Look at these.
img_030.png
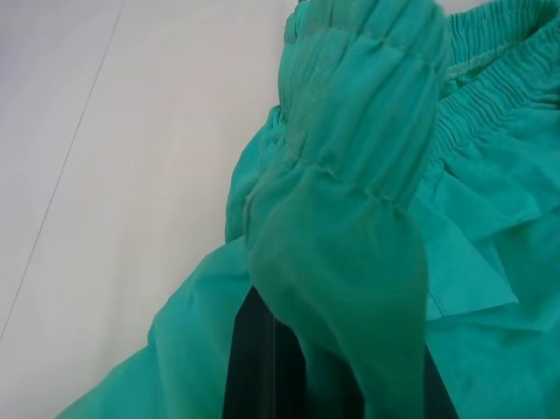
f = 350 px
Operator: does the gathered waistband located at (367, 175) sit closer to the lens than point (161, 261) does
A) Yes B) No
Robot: A
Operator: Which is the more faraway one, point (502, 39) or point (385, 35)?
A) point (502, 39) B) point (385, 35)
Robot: A
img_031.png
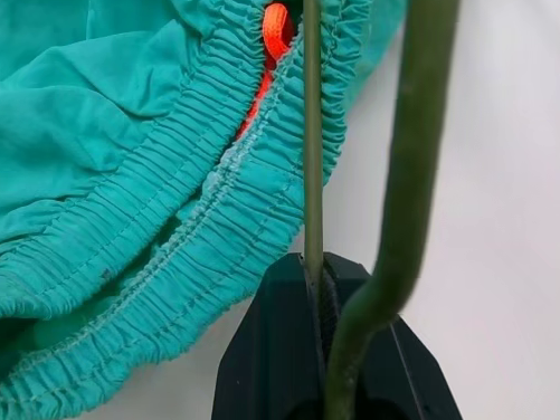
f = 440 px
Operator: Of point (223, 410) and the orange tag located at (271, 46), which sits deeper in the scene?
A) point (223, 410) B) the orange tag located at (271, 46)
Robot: B
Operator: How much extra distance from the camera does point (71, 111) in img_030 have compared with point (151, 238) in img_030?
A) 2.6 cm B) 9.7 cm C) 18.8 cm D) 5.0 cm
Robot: B
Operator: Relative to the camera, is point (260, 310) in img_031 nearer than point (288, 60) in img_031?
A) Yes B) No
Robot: A
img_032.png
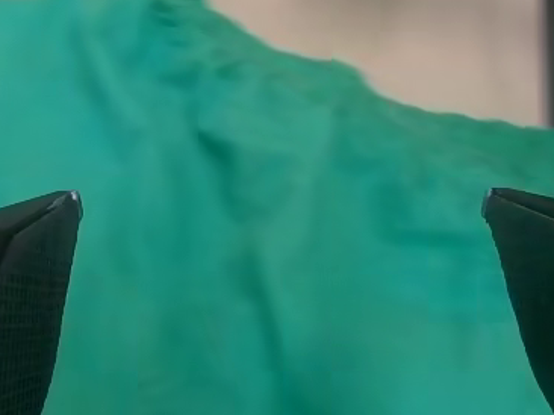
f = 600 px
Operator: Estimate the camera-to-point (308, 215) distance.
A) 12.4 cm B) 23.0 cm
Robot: B
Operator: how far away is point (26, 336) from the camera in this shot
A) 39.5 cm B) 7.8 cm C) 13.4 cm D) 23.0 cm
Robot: B
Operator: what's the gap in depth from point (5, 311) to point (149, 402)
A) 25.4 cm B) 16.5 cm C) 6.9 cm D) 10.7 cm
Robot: D
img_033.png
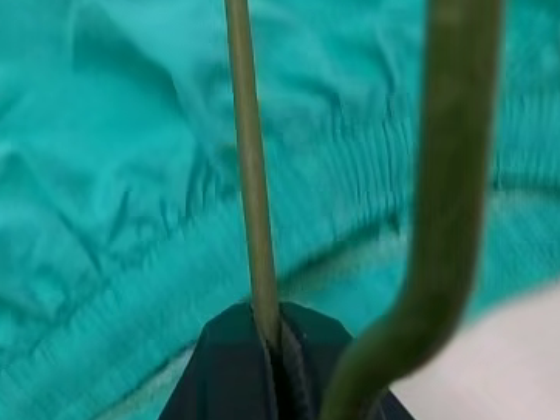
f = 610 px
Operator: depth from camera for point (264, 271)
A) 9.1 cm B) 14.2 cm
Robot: A
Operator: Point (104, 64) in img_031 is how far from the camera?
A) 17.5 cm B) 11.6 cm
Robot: B
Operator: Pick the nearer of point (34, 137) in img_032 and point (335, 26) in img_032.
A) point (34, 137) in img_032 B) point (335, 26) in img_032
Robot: A
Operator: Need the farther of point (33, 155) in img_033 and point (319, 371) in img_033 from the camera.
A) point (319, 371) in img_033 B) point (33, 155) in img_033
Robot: B
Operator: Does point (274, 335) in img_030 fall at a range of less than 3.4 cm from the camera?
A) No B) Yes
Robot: A
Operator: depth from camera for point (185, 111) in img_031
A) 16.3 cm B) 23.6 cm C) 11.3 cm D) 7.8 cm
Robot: C
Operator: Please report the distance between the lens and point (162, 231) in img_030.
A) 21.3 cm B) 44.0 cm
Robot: A
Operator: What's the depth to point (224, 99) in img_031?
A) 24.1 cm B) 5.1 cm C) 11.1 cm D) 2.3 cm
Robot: C
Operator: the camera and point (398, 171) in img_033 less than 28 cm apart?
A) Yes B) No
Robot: A
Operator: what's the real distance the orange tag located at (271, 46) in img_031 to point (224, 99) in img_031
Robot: 1.7 cm.
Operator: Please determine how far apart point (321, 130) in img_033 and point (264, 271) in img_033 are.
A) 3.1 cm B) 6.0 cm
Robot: B
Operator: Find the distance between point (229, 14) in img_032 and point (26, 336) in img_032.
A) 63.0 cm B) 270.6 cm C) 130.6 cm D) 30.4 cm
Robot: D
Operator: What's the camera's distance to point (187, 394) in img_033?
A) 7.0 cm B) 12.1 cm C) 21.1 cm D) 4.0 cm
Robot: A
